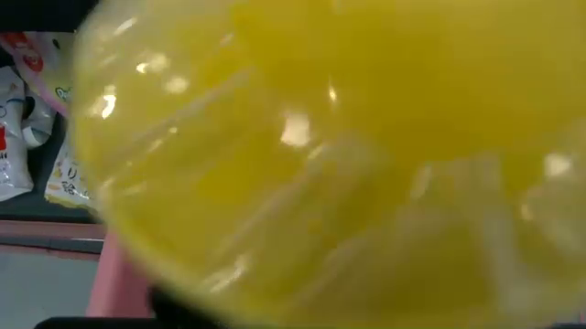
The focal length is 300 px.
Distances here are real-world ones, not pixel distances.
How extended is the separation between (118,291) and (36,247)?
113.4cm

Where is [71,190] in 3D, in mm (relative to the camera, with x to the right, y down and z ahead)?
(-308, 34, 421)

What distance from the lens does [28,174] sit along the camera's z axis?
474mm

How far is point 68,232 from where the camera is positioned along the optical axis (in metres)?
0.460

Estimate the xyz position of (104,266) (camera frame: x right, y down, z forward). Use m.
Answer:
(-0.084, 0.045, 0.135)

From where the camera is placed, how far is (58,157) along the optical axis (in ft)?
1.445

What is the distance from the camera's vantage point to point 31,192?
470 mm

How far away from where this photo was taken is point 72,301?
92.1 cm

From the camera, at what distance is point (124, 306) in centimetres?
13.6

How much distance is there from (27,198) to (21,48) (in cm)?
29.9

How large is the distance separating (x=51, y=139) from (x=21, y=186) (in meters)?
0.085

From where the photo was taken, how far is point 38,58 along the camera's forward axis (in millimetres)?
273

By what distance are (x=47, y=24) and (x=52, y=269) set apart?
103.0 centimetres

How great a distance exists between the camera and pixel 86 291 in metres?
0.927

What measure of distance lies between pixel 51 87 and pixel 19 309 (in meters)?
1.070

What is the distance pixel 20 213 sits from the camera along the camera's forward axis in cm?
46.5

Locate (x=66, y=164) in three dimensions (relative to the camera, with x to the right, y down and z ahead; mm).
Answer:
(-321, -4, 428)
